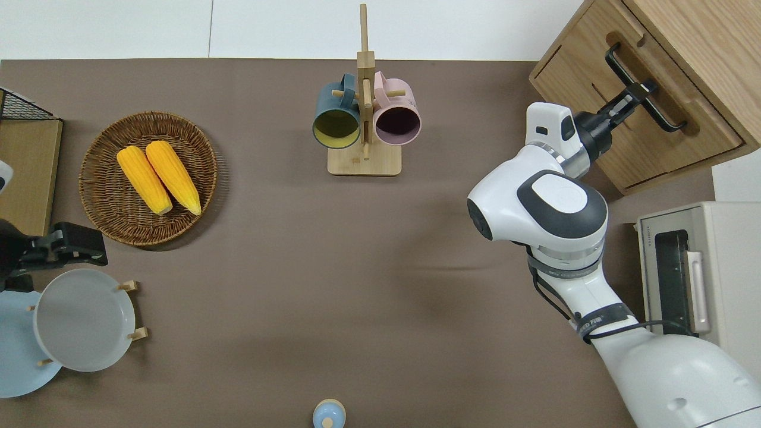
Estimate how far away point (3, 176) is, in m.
0.362
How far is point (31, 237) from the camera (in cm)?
42.4
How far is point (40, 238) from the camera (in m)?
0.429
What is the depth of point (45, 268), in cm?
44.8
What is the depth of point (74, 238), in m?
0.439
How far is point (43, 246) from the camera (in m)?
0.429
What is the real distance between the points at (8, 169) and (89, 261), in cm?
15.8
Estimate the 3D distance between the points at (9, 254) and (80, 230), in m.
0.067
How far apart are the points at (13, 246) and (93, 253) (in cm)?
7.9
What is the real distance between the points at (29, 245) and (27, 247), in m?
0.003
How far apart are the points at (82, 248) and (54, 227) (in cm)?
3.4
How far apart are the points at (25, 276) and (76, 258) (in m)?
0.103
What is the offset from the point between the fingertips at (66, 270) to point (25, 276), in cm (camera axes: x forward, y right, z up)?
-1.1, -4.1, -0.6
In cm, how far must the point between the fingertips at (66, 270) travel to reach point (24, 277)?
4.4
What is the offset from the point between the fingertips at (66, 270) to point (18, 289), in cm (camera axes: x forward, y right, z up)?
-2.9, -3.5, -1.8
